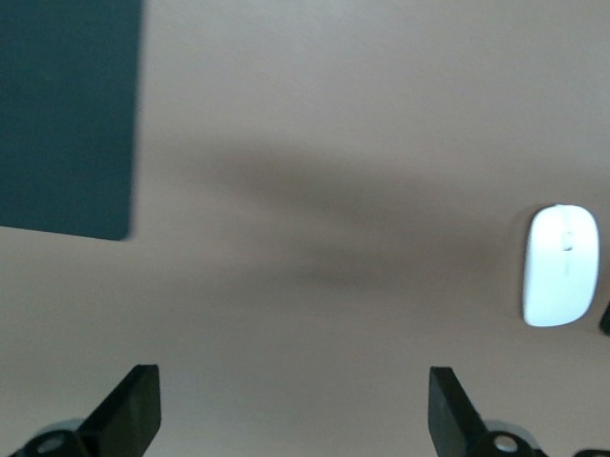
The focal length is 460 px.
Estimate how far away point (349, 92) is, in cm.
34.6
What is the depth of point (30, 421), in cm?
40.7
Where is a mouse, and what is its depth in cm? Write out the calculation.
Location: (559, 264)
Opposite edges: (524, 264), (599, 268)
Size in the image = √((599 − 524)² + (268 − 264)²) = 75 px
Real size ≈ 6.4 cm
Distance = focal length × real size ÷ size in the image = 460 × 6.4 ÷ 75 = 39.3 cm
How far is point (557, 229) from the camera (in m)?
0.369
